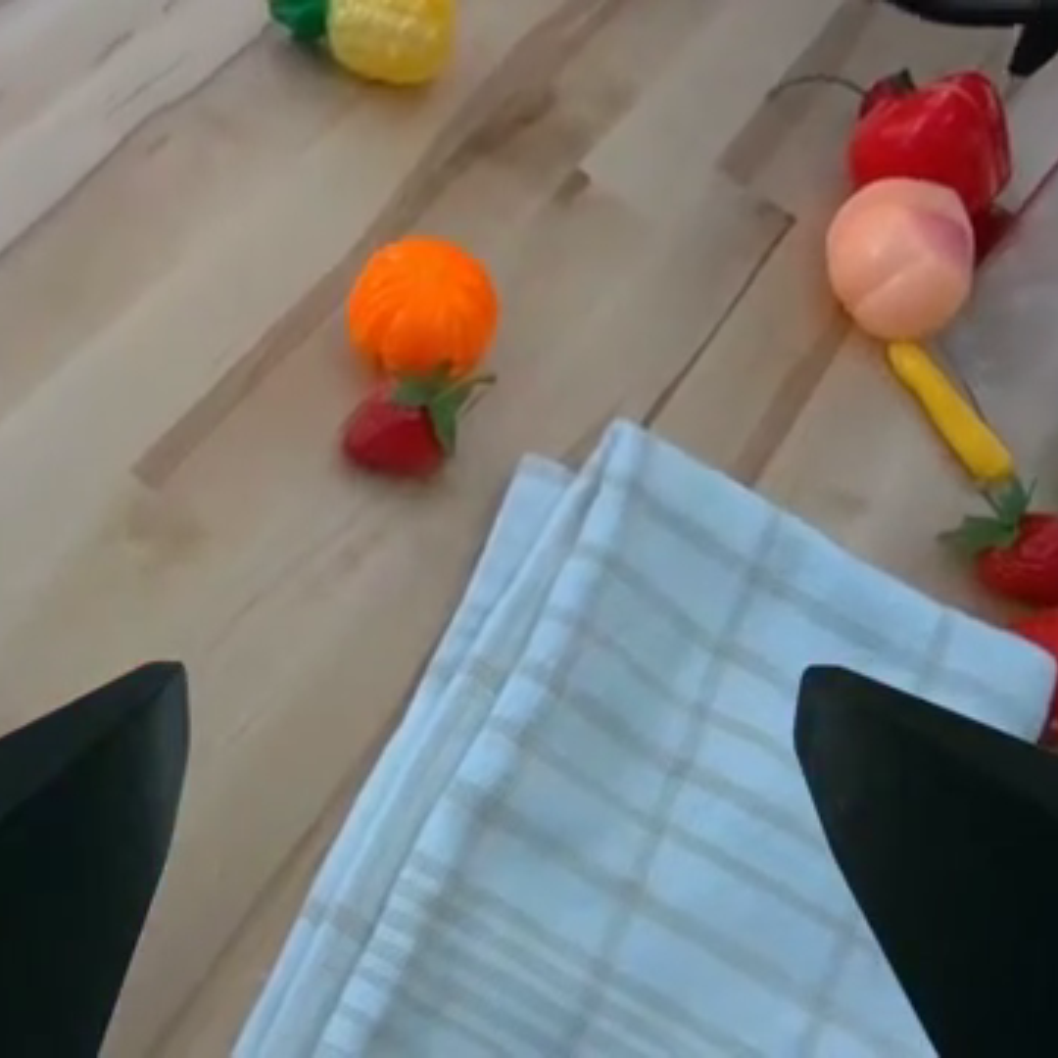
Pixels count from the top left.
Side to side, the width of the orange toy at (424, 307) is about 5.2 cm.
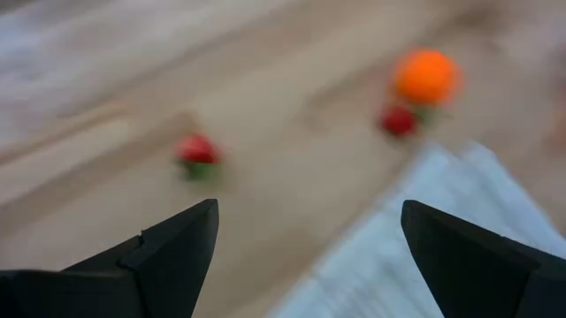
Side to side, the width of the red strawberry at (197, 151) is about 2.8 cm.
